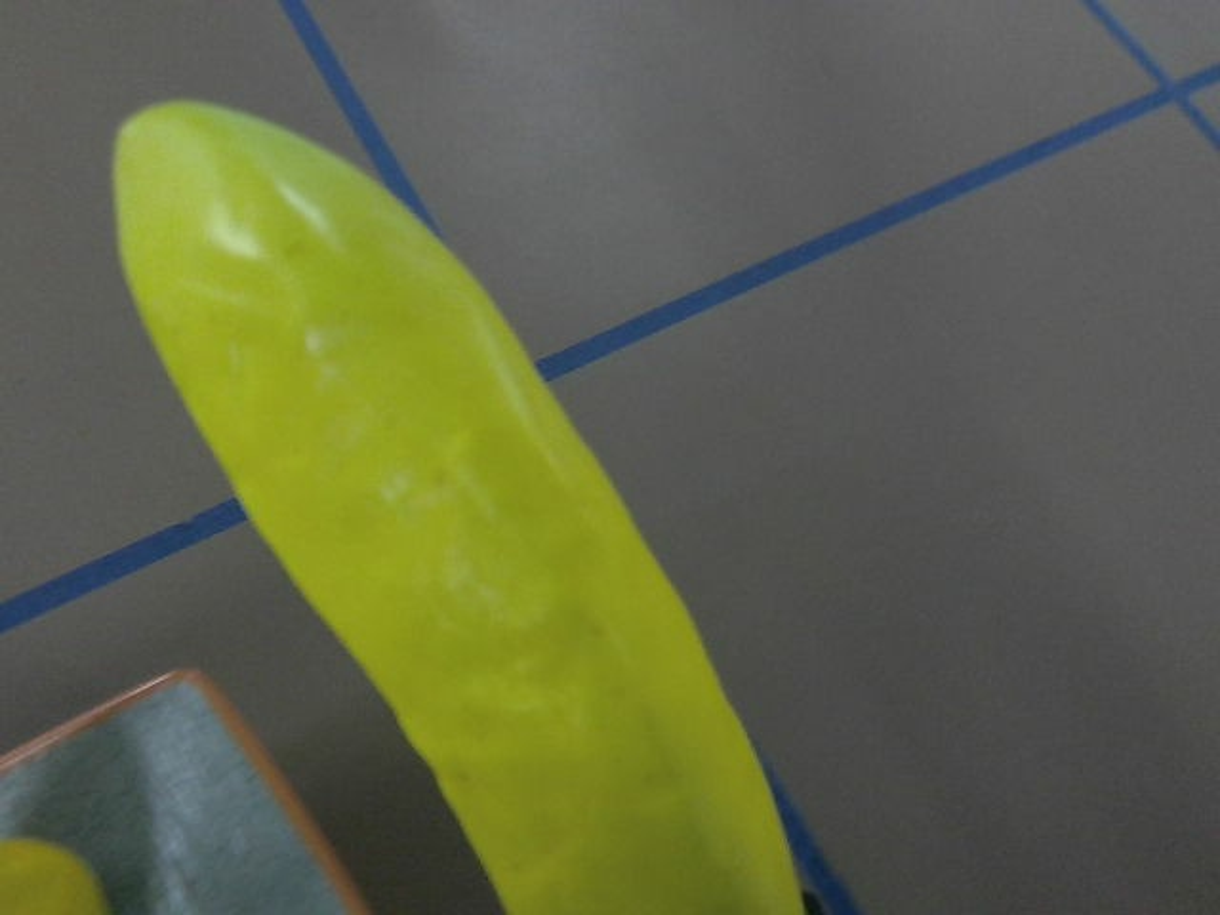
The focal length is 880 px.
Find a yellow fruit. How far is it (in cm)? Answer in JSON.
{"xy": [387, 433], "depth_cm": 13.6}
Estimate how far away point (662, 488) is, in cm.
35.6
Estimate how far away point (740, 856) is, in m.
0.14
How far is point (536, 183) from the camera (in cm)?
39.6
